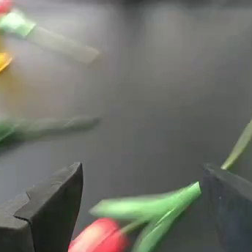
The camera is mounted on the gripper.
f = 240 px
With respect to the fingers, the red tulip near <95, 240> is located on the left.
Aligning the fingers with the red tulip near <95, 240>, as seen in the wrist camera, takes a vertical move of 9.2cm down.
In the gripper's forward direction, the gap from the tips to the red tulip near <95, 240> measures 5.5cm.
